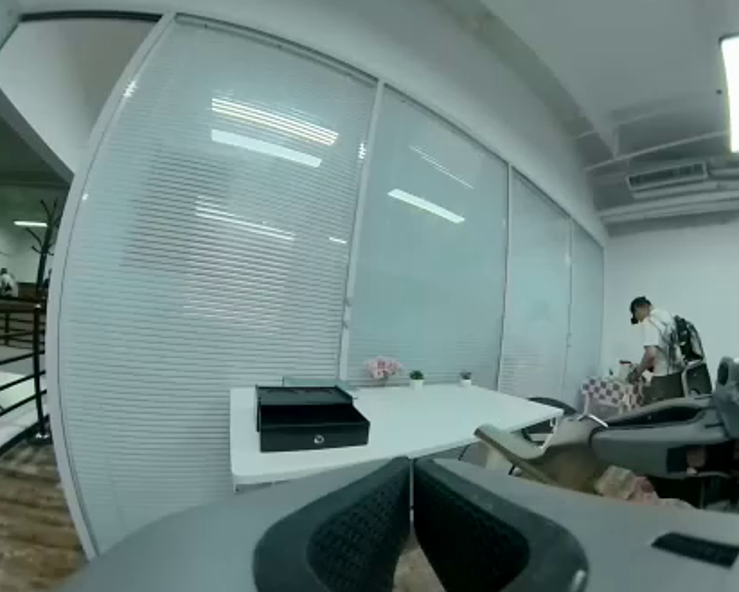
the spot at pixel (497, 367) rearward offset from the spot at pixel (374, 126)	25.7 cm
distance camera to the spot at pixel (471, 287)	147.6 cm
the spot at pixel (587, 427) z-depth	16.6 cm
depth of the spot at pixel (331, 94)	118.9 cm
